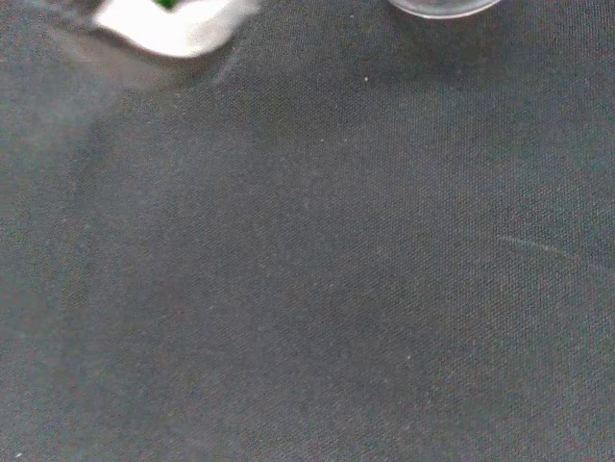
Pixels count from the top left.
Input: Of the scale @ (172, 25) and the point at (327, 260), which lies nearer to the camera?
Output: the point at (327, 260)
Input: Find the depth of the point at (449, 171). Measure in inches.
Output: 6.3 inches
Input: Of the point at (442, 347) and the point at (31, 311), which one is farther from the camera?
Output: the point at (31, 311)
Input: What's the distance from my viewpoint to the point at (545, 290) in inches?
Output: 5.7 inches
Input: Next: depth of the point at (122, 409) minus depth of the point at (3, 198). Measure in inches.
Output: -1.1 inches
